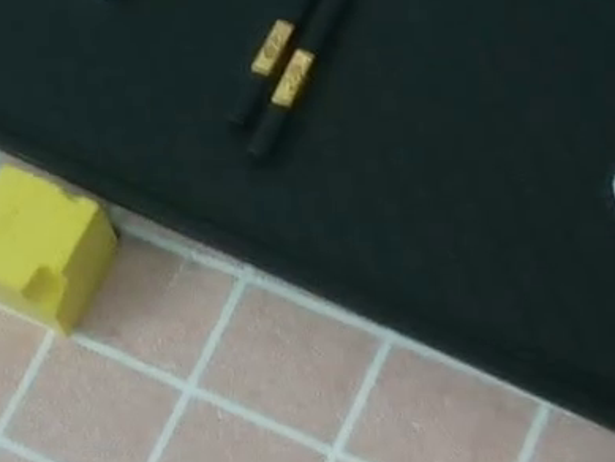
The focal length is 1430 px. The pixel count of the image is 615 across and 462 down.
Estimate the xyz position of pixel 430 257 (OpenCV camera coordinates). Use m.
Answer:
(0.037, 0.008, 0.445)

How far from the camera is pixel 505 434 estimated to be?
426 millimetres

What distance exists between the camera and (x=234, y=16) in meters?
0.480

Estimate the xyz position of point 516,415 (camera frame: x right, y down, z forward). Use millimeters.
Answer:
(59, 53, 428)

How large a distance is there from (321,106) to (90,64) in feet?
0.261

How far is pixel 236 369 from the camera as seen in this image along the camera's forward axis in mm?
439

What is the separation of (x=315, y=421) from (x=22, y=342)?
0.313 ft

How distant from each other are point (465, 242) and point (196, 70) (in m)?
0.105

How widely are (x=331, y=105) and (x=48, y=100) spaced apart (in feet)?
0.310

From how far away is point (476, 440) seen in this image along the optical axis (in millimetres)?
426

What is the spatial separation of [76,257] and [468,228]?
11.9 cm

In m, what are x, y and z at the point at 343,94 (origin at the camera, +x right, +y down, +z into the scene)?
(0.011, -0.044, 0.467)

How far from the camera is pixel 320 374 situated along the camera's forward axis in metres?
0.437

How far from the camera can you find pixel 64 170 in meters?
0.458

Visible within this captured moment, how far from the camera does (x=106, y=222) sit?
437mm

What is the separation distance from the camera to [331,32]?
47.5 centimetres

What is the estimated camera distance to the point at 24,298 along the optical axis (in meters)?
0.422

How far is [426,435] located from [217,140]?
0.115 meters
